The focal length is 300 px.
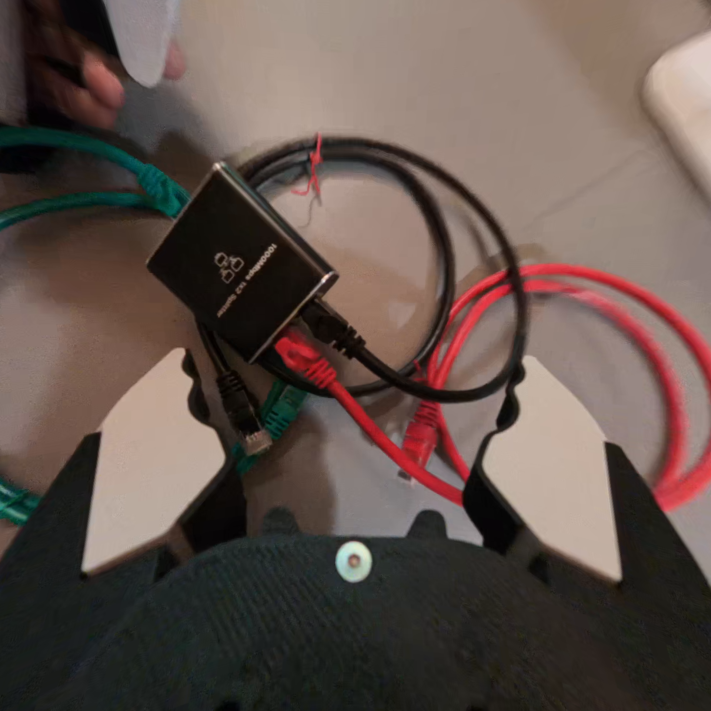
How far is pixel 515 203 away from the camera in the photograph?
7.33 inches

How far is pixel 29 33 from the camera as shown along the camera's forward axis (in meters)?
0.130

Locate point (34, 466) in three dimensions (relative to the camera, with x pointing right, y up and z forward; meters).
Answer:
(-0.153, -0.053, 0.143)

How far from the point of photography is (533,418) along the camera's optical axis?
0.086 m

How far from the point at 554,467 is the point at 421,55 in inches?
9.86

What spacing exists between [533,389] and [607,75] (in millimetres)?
257

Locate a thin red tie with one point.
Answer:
[313,169]

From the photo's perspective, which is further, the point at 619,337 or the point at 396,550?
the point at 619,337

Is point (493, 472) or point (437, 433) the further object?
point (437, 433)

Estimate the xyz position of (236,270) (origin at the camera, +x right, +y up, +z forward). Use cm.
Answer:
(-4.8, 3.4, 11.9)

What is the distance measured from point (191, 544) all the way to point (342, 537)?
33 millimetres

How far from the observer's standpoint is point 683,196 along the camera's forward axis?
0.652ft

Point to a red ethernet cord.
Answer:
[368, 425]

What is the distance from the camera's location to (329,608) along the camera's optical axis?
1.77 inches

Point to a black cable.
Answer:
(431, 388)

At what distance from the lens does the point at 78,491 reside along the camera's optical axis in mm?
64

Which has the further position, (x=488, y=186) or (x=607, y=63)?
(x=607, y=63)

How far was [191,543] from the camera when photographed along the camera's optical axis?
0.061 meters

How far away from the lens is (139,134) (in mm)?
166

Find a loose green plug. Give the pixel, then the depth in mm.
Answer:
(284, 411), 144 mm

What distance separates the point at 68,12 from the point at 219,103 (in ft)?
0.210

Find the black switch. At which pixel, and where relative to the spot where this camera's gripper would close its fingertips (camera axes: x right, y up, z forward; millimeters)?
(240, 263), offset (-45, 29, -27)

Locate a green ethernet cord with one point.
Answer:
[77,204]
